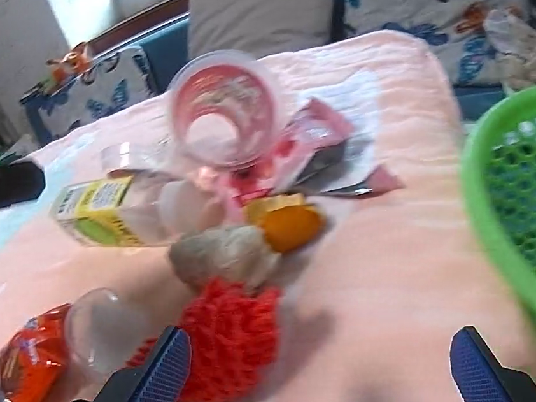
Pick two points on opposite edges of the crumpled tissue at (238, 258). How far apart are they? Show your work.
Actual span ≈ 6.8 cm
Edge pixels: (168, 258), (281, 258)
Span in pixels = 281 - 168 = 113 px
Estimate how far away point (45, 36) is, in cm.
130.4
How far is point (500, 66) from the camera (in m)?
0.900
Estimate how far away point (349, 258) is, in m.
0.239
